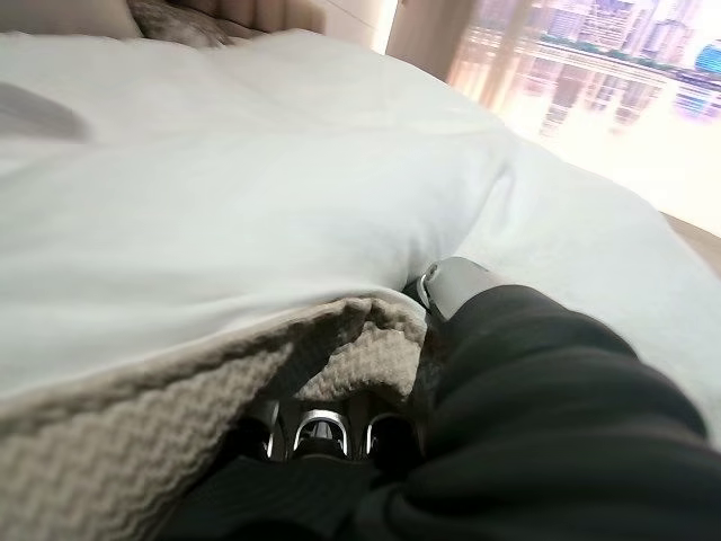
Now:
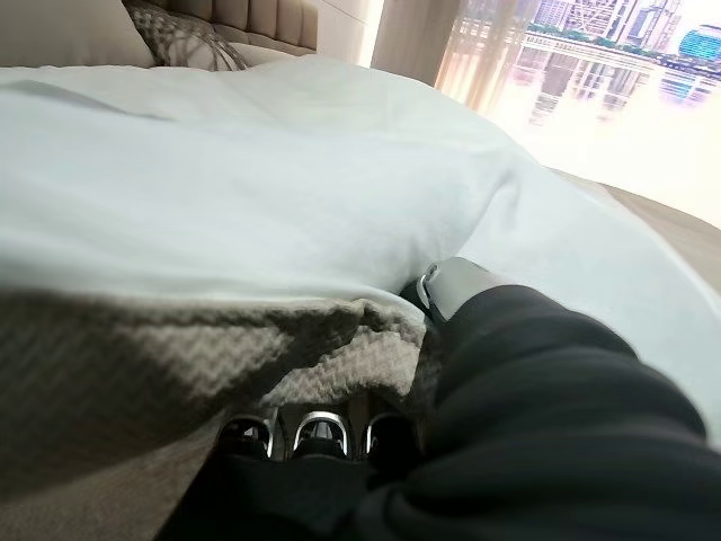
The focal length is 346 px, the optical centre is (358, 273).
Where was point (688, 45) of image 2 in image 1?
[705, 60]
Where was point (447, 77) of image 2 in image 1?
[457, 85]
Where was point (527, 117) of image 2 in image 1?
[538, 128]
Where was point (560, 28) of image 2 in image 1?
[573, 40]
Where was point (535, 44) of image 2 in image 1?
[548, 55]
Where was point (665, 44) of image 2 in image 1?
[680, 58]
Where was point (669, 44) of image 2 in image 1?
[684, 58]
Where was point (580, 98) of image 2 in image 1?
[592, 110]
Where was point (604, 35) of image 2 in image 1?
[618, 47]
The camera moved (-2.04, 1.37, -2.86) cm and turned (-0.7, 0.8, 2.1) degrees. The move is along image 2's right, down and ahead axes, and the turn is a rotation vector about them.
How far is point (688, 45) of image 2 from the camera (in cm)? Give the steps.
Same point in image 1: (705, 60)
Lens distortion: small
Corrected for the turn = (705, 60) rotated by (0.7, -0.8, -2.1) degrees = (690, 45)
Disparity in x = 690 - 688 = 2 px, too small to triangulate
Depth ≈ 188.7 cm
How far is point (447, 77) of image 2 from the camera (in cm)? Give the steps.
Same point in image 1: (457, 85)
Lens distortion: small
Corrected for the turn = (457, 85) rotated by (0.7, -0.8, -2.1) degrees = (445, 77)
Disparity in x = 445 - 447 = -2 px, too small to triangulate
Depth ≈ 252.9 cm
